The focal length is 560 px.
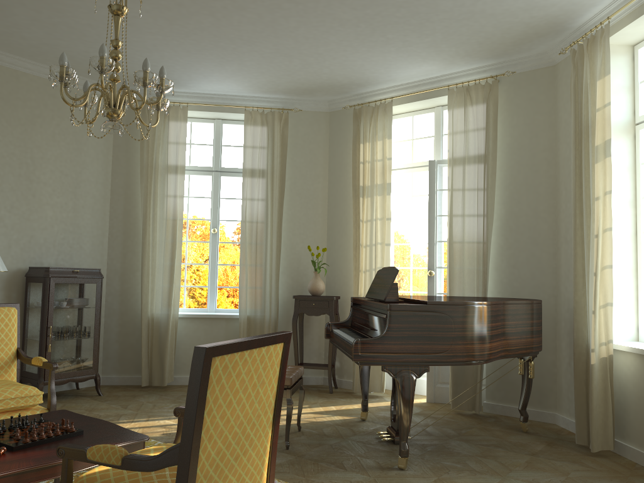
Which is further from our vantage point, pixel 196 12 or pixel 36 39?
pixel 36 39

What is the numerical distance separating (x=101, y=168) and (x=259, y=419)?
5330 millimetres

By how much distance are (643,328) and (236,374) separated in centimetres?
393

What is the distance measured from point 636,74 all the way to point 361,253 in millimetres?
3258

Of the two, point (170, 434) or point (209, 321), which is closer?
point (170, 434)

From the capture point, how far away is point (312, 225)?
7.12m

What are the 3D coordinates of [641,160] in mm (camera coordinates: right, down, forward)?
(2701, -688, 4710)

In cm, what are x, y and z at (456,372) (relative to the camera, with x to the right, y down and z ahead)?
(136, 133, 566)

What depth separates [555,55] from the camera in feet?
17.8

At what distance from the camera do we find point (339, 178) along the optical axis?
23.2 ft

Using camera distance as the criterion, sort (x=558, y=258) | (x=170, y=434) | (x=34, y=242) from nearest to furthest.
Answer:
(x=170, y=434) → (x=558, y=258) → (x=34, y=242)

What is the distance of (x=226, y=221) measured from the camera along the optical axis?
7.30 meters

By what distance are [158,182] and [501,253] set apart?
13.3 ft

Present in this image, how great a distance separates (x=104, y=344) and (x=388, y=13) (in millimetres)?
4916

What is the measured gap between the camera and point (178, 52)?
570 centimetres

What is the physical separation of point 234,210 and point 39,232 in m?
2.31

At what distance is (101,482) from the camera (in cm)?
206

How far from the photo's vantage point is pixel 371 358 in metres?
3.88

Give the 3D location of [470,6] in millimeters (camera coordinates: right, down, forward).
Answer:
(1227, -1945, 4619)

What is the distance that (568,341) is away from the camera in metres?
5.14

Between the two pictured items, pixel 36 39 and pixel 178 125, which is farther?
pixel 178 125

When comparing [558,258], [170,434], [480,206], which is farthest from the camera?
[480,206]

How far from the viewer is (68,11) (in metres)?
4.87
